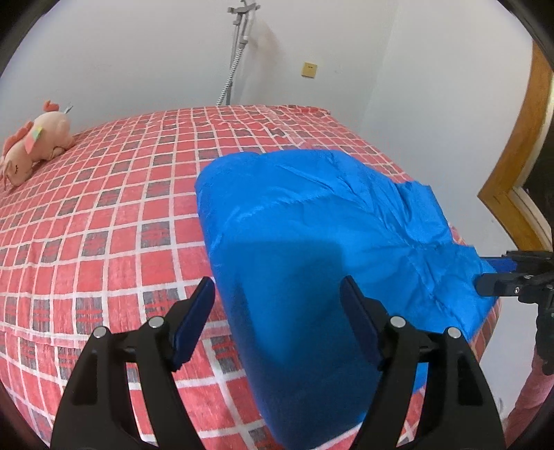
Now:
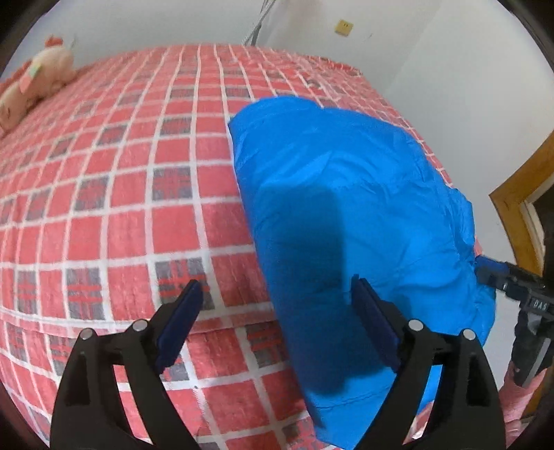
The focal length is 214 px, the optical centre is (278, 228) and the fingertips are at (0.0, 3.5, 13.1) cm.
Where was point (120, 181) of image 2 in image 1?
[117, 235]
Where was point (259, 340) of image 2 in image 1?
[222, 350]
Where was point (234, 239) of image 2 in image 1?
[202, 273]
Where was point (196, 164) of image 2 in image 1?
[174, 219]
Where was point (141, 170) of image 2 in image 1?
[132, 226]
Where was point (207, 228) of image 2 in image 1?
[181, 266]
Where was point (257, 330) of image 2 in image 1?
[220, 341]
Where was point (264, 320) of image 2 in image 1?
[226, 334]
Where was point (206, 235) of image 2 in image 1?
[181, 271]
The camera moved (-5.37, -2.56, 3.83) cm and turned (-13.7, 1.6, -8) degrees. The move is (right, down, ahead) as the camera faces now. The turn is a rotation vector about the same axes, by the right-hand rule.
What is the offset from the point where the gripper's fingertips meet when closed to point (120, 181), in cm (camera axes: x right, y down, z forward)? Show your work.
Same point in image 1: (117, 235)
Lens distortion: too large to triangulate
Depth by eye ≈ 17.3 cm
Right of the camera ≈ -16.5 cm
Down from the camera ≈ -4.8 cm
From the fingertips = (right, down, depth) − fingertips = (-16.5, -4.8, 17.3) − (0.0, 3.5, 13.1) = (-16.5, -8.3, 4.2) cm
Is that point where the fingertips would close? no
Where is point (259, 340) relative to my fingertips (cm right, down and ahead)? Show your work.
Same point in image 1: (222, 350)
Lens distortion: too large to triangulate
Depth by eye ≈ 14.8 cm
Right of the camera ≈ -1.5 cm
Down from the camera ≈ 8.7 cm
From the fingertips = (right, down, depth) − fingertips = (-1.5, 8.7, 14.8) − (0.0, 3.5, 13.1) = (-1.5, 5.2, 1.7) cm
Is that point where the fingertips would close? no
